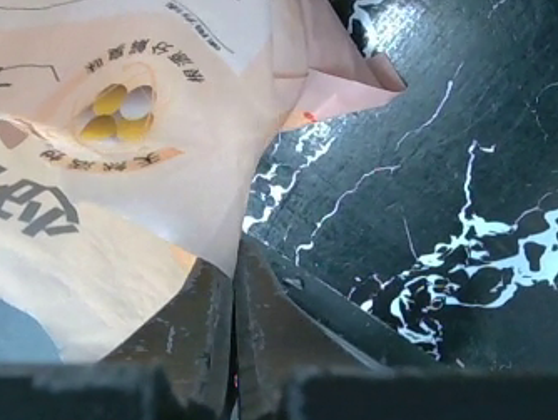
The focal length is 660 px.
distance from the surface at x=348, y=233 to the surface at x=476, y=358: 0.104 m
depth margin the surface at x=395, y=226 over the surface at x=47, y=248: 0.215 m
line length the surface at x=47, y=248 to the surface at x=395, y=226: 0.241 m
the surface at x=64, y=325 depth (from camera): 0.138 m
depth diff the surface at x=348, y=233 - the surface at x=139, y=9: 0.190 m
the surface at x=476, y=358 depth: 0.378 m
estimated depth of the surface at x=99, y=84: 0.151 m
